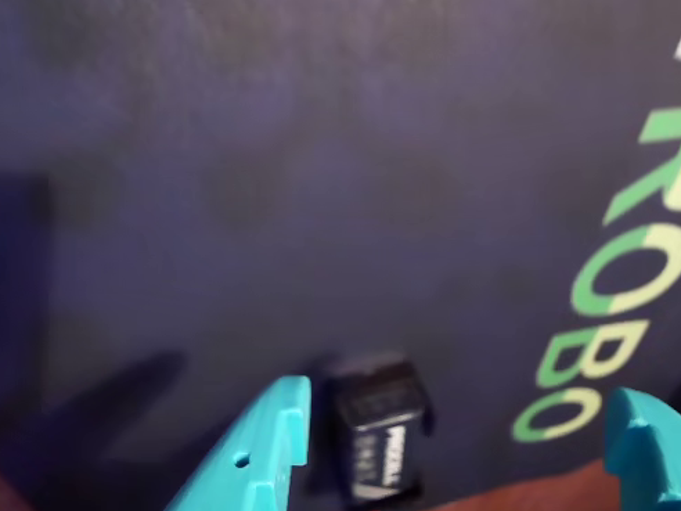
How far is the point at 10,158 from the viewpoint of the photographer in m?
0.10

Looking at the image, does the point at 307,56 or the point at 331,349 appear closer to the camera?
the point at 307,56

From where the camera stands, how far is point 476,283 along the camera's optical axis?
176 millimetres

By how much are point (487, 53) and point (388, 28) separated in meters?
0.03

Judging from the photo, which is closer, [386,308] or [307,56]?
[307,56]

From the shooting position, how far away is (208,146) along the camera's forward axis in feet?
0.37

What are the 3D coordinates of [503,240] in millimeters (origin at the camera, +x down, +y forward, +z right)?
(-5, 170, 53)

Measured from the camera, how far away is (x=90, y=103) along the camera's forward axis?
0.10 meters

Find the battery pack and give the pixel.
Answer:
[382, 428]

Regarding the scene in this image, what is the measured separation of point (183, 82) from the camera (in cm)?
10.5

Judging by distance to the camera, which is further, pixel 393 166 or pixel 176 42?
pixel 393 166

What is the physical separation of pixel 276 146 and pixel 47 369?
89mm

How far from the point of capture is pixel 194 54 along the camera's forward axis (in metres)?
0.10

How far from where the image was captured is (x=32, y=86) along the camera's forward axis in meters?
0.09

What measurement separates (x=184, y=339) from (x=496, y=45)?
11.5 cm

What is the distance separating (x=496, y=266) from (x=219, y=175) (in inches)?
4.09

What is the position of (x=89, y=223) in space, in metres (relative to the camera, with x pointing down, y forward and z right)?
(-0.008, 0.110, -0.061)

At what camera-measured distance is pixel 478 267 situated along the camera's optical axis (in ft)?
0.56
